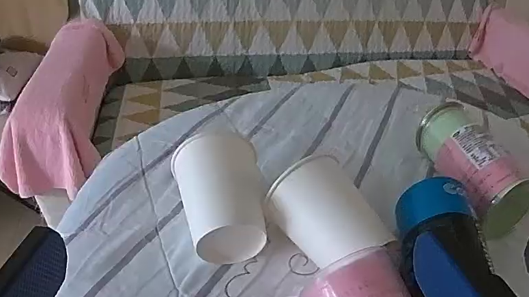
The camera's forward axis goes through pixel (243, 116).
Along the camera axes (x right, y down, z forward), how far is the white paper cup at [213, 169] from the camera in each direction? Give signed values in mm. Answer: (-18, 45, 316)
